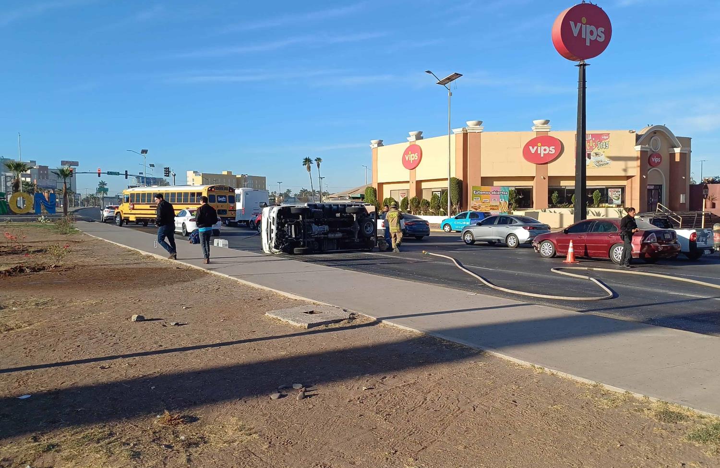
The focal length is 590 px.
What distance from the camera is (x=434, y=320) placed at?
8.47m

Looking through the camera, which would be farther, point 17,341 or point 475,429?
point 17,341

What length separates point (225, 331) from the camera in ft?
25.9

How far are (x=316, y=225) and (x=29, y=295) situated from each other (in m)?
9.06

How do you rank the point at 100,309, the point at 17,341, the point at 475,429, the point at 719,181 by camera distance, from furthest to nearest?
the point at 719,181, the point at 100,309, the point at 17,341, the point at 475,429

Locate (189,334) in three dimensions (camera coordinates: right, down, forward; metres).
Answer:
(-2.24, 1.32, 7.72)

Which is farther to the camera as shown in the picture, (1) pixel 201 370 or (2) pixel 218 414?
(1) pixel 201 370

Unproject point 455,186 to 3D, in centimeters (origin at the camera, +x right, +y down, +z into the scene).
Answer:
(753, -374, 4609)

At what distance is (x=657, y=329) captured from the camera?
7.83m

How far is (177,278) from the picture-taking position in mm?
13305

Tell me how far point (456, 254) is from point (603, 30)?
14.3 metres

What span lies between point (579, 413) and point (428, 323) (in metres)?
3.53

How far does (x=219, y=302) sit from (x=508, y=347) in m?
5.31

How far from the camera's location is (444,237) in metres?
32.6

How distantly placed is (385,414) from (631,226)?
43.0 ft

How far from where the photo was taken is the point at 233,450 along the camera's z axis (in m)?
4.16

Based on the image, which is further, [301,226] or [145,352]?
[301,226]

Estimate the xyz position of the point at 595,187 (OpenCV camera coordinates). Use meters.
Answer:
(18.78, -3.68, 46.78)

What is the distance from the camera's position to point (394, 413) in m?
4.93

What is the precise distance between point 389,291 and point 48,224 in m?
40.3

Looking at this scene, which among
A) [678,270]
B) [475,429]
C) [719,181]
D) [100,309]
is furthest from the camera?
[719,181]

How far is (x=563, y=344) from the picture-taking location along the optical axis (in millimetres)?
7047

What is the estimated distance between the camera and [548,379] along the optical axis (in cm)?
576
